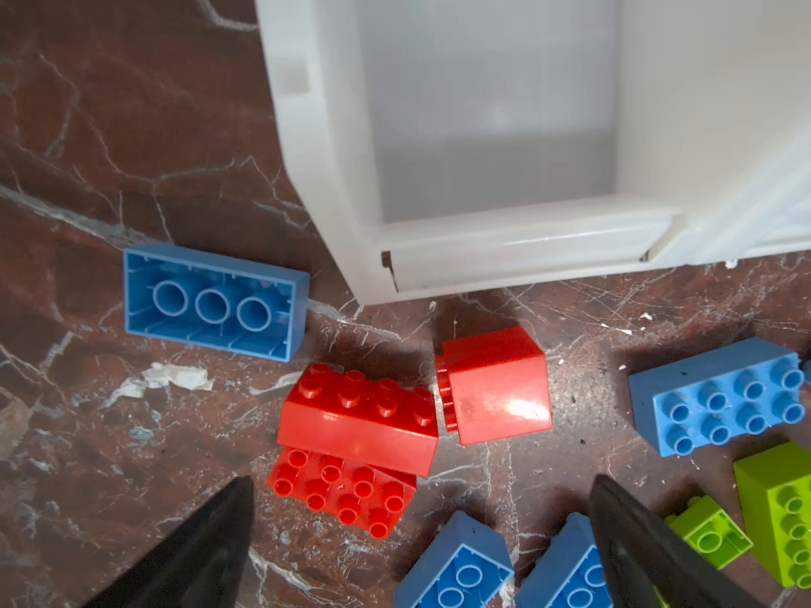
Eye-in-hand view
<question>If the blue lego at 724,393 stays put, which way does the red lego at 491,370 go to reach it, right or left?
a: right
b: left</question>
<answer>a</answer>
<question>If the camera-carrying gripper advances 10 cm, do the fingertips travel past the point even with the red lego at 491,370?
a: Yes
b: No</question>
<answer>a</answer>
